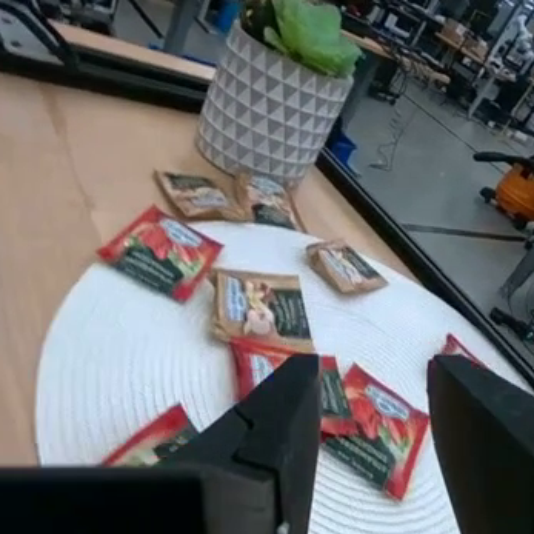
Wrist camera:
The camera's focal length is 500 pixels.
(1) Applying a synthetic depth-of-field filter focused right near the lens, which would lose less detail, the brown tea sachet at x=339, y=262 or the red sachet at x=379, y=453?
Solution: The red sachet.
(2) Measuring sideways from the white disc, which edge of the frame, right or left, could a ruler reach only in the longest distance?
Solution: Right.
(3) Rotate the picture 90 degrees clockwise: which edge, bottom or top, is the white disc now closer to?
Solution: Top.
